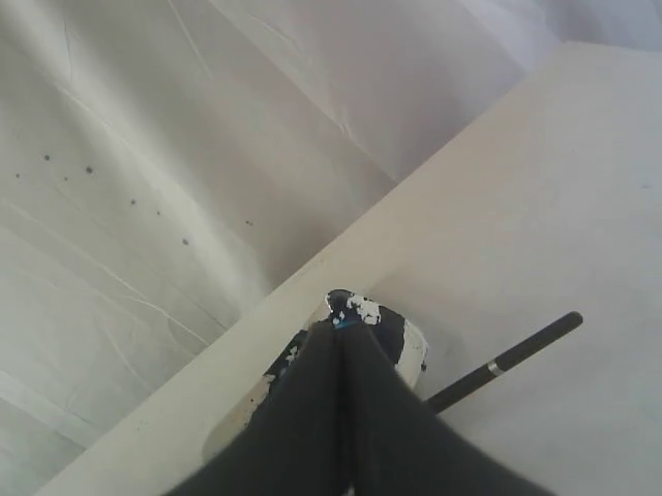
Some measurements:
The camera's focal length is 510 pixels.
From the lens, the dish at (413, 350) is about 16 inches away.
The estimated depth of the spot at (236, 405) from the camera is 23 inches.
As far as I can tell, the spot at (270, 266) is 35 inches from the camera.
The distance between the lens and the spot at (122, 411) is 40 inches.
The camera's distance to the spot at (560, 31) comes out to 29 inches.
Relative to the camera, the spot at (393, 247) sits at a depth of 24 inches.
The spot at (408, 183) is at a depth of 28 inches.
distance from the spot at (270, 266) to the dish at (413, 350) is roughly 19 inches
